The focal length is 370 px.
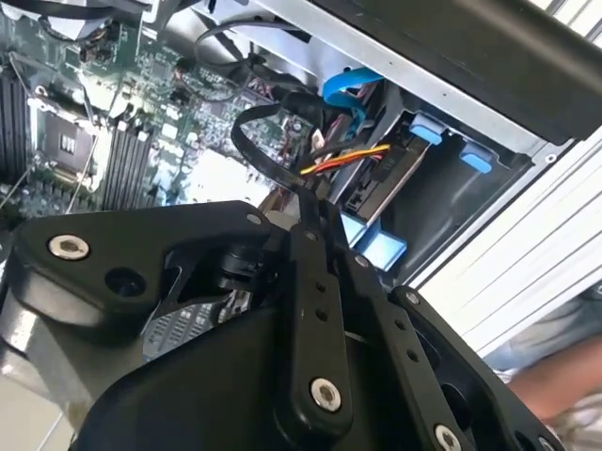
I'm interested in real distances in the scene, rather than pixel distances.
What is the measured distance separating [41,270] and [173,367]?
0.028 meters

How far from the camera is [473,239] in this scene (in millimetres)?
213

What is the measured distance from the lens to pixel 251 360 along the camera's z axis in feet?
0.237

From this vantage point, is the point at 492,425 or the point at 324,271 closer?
the point at 492,425

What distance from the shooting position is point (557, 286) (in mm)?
450

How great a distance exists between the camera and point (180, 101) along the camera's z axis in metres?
0.341

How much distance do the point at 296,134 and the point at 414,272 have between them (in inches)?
6.90

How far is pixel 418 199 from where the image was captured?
0.915 ft

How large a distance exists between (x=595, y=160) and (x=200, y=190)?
1.290ft

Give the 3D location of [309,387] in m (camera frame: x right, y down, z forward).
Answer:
(0.002, 0.028, 0.063)

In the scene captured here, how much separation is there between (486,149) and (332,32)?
3.94 inches

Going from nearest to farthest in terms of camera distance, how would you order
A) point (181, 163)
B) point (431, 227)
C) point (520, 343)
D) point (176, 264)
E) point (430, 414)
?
point (430, 414)
point (176, 264)
point (431, 227)
point (181, 163)
point (520, 343)

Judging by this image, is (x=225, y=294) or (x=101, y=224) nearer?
(x=101, y=224)

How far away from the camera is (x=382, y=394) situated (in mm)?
76

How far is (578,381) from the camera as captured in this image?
0.692 m

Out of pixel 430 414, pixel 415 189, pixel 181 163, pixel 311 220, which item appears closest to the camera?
pixel 430 414

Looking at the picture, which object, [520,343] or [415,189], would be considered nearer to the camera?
[415,189]

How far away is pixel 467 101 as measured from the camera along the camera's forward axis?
0.166m

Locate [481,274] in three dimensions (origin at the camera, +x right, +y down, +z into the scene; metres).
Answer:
(0.223, 0.062, 0.455)

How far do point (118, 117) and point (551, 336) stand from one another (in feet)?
2.758

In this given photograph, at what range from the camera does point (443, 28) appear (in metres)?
0.151

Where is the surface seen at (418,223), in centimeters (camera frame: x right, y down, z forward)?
(8.4, -0.1, 26.6)

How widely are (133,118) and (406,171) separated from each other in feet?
0.909
